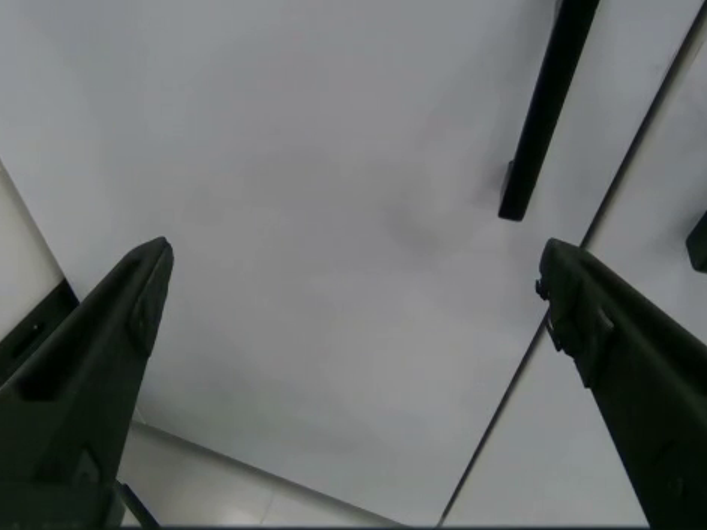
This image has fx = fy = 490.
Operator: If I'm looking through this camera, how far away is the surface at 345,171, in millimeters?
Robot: Depth: 256 millimeters.
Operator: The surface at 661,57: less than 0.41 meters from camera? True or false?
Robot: true
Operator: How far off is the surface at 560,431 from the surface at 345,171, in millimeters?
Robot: They're about 254 millimeters apart.
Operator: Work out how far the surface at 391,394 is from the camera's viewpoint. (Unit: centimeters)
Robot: That's 39.3 centimeters.
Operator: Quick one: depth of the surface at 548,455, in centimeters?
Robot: 38.9 centimeters.
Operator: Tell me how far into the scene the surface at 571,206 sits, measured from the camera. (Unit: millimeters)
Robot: It's 239 millimeters away.
